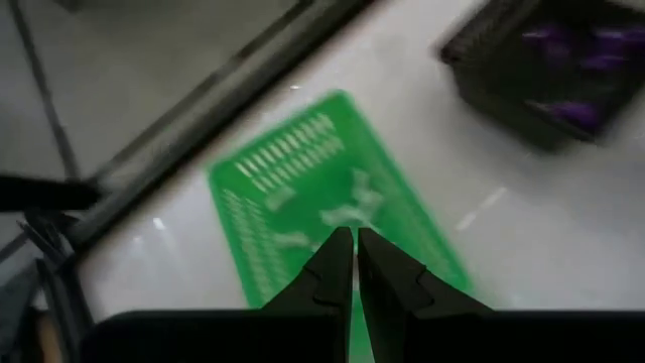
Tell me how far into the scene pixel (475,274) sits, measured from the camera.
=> Around 21.1cm.
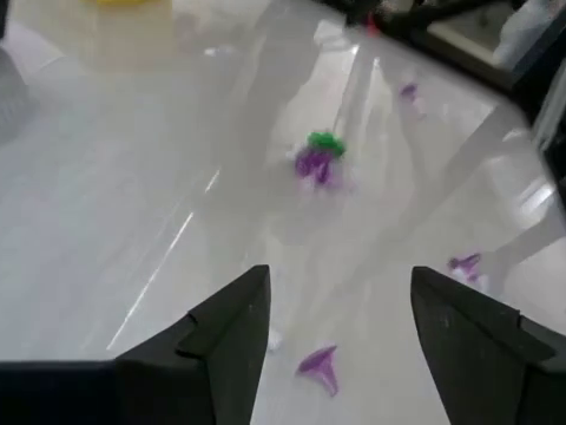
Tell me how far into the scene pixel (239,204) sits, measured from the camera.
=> Around 25.3cm.
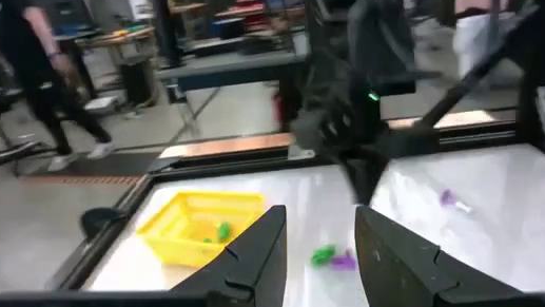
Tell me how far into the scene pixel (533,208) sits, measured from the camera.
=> Around 44.5cm.
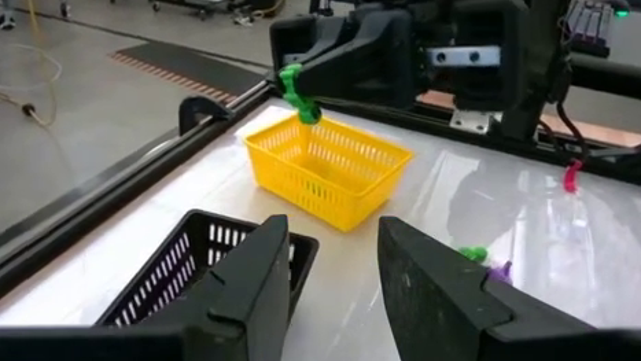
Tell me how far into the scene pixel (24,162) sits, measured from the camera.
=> Around 196.4cm.
